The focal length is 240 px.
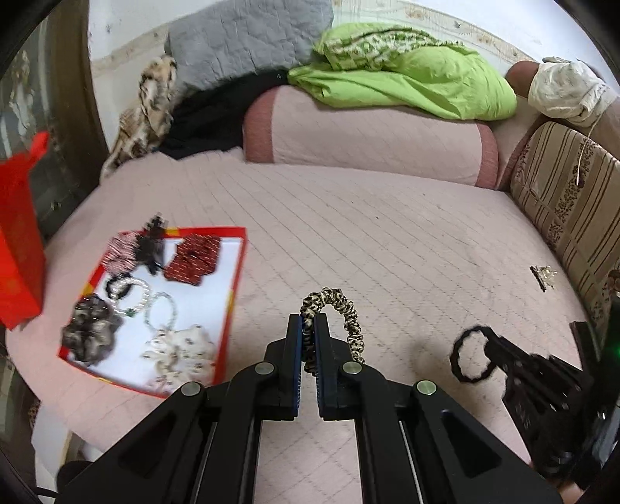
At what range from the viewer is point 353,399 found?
6.4 centimetres

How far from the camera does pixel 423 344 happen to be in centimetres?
25.6

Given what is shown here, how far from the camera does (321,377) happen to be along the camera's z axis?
2.86 inches

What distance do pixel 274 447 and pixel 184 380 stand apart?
0.11 meters

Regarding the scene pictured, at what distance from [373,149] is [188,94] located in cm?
62.9

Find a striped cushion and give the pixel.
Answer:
(569, 201)

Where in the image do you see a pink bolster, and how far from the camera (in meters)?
[368, 132], 0.551 meters

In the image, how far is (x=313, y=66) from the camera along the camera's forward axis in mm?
542

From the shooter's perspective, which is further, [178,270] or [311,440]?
[178,270]

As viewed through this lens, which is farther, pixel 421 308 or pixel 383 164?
pixel 383 164

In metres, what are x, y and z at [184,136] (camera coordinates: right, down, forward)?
(-0.399, -0.398, 0.619)

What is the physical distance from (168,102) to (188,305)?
0.73 meters

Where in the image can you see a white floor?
(228, 271)

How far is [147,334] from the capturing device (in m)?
0.24

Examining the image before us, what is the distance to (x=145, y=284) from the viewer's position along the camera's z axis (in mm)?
287

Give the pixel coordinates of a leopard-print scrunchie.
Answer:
[341, 310]

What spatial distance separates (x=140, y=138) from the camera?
1.945 feet

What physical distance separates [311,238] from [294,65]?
1.948ft

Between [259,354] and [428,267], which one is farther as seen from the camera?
[428,267]

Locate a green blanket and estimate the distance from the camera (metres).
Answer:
(407,77), 0.459 metres

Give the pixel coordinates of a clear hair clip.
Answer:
[542, 275]

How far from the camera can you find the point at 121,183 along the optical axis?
1.796 ft

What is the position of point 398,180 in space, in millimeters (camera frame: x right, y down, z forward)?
(226, -198, 546)
